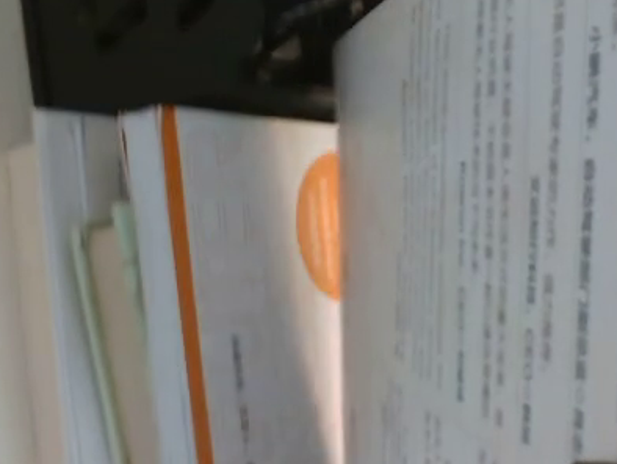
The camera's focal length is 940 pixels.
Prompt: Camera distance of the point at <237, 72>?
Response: 282 mm

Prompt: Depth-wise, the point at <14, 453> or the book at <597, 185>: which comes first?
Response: the book at <597, 185>

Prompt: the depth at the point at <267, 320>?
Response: 312 mm

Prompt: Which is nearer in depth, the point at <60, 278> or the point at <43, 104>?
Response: the point at <60, 278>

